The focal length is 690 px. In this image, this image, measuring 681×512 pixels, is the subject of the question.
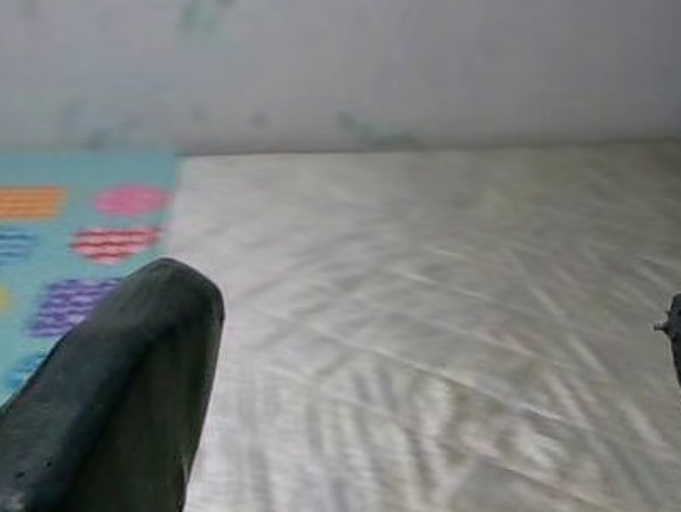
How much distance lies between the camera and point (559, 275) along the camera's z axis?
0.990 metres

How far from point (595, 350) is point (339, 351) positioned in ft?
1.022

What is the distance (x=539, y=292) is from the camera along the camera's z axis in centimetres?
94.4

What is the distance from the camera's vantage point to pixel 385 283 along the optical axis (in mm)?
961

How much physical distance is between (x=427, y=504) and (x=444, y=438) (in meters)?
0.090

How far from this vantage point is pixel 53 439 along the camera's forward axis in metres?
0.062

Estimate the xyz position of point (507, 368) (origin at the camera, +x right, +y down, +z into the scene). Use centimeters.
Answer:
(19.3, 13.1, 78.6)

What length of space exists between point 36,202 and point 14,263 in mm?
207

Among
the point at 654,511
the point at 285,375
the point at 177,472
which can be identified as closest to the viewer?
the point at 177,472

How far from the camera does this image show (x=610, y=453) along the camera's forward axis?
66.2cm

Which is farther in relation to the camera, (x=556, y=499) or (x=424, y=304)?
(x=424, y=304)

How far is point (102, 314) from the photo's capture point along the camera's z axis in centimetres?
8.3

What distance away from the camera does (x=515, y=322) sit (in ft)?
2.862

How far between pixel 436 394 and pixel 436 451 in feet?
0.292

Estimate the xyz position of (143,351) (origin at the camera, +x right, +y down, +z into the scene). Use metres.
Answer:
(-0.021, 0.010, 0.074)

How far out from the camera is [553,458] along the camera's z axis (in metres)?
0.656

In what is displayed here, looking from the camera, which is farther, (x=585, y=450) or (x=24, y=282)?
(x=24, y=282)

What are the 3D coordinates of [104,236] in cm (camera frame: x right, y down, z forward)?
(-35.6, -2.9, 107.8)

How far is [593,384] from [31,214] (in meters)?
0.884

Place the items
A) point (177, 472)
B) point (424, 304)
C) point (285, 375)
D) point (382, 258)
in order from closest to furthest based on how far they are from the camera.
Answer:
point (177, 472) < point (285, 375) < point (424, 304) < point (382, 258)

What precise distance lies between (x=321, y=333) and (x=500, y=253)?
0.349 m

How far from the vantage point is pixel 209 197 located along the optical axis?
122.1 cm

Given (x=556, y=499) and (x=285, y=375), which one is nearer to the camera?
(x=556, y=499)
